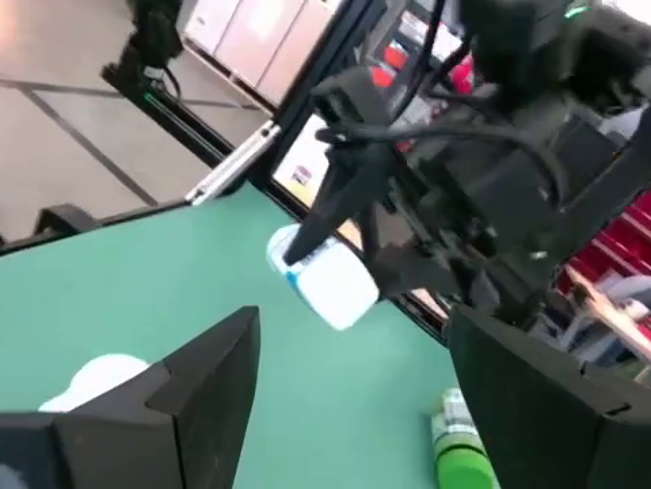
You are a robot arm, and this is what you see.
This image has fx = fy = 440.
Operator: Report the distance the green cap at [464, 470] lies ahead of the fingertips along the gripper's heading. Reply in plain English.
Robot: The axial distance from the jaws to the green cap at [464, 470] is 17.7 centimetres.
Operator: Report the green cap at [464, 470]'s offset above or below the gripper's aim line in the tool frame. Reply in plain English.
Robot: In the gripper frame, the vertical correction needed to align with the green cap at [464, 470] is 24.5 centimetres down.
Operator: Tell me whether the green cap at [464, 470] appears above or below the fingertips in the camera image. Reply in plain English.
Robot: The green cap at [464, 470] appears below the fingertips in the camera image.
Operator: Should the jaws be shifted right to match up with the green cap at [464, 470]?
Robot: yes
